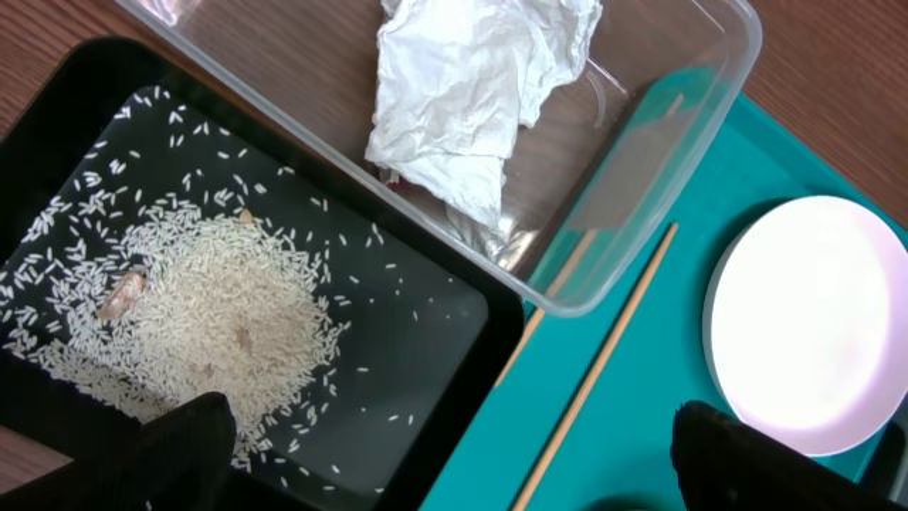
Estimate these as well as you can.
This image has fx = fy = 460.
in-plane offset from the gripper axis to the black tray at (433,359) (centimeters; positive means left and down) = (1.5, 11.4)
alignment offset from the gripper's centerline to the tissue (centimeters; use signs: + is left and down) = (-1.1, -6.0)
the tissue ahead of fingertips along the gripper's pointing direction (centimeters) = 20.2
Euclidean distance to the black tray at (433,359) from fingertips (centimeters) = 19.8
